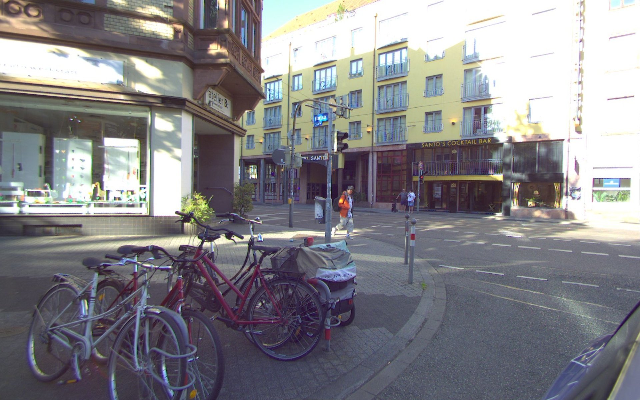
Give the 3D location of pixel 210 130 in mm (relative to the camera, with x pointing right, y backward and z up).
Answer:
(-3677, -11591, 2231)

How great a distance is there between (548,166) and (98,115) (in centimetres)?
2473

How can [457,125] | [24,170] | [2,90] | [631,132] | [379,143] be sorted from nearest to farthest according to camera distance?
[2,90] → [24,170] → [631,132] → [457,125] → [379,143]

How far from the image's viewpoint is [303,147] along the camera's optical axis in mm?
33545

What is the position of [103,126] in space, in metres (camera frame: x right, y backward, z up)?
(-7.82, -12.18, 2.47)

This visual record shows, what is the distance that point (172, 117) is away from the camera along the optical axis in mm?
8654

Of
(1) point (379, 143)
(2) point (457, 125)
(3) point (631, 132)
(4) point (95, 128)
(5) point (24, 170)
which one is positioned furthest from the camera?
(1) point (379, 143)

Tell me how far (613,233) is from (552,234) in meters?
2.97

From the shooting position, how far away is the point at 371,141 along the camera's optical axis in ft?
94.9

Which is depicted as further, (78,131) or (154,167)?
(78,131)

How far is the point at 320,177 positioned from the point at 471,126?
18.6 meters

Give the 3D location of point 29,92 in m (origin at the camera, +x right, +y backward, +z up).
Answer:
(-6.53, -7.55, 2.29)

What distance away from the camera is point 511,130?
73.9ft

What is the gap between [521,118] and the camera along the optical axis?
22.2 metres

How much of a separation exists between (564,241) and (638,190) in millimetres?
14539

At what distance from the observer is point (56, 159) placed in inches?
336

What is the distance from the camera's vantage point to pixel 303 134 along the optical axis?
33.5 meters

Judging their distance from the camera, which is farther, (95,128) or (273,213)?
(273,213)

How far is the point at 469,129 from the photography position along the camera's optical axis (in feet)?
79.2

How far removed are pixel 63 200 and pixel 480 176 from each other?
23.5 meters

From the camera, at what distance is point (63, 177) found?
28.1ft

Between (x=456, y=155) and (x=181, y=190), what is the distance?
2143 centimetres

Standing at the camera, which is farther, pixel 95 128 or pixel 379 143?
pixel 379 143
